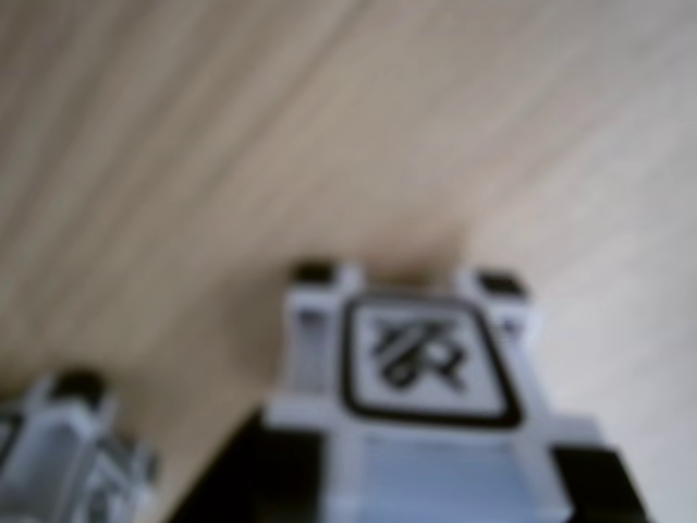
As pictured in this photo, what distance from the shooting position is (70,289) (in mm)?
96

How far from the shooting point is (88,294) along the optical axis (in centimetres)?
9.6

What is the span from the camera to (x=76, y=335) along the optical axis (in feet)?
0.336

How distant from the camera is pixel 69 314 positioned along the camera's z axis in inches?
3.91

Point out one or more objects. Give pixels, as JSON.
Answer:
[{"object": "cube", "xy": [418, 386]}]

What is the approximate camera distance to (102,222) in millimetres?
86

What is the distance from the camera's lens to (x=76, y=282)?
9.5 centimetres
